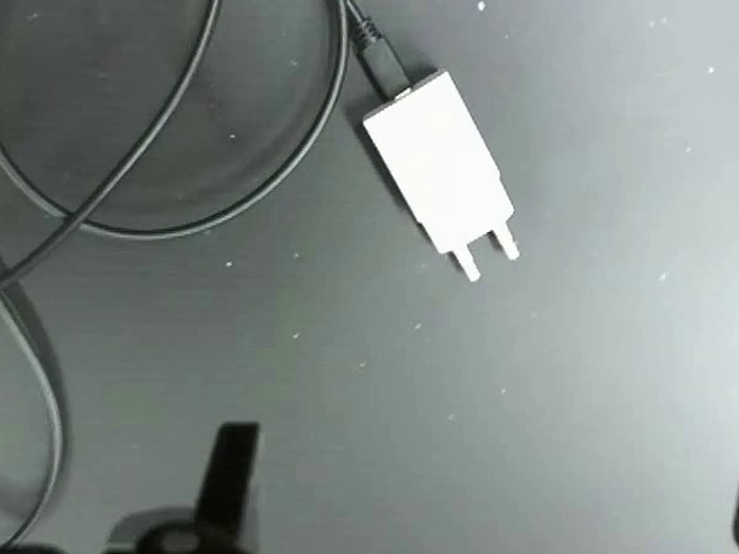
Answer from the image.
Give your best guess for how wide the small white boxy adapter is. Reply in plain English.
Around 3.9cm, I'd say.
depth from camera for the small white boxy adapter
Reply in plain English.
Its depth is about 36.0cm.
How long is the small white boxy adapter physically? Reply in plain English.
Approximately 6.8cm.
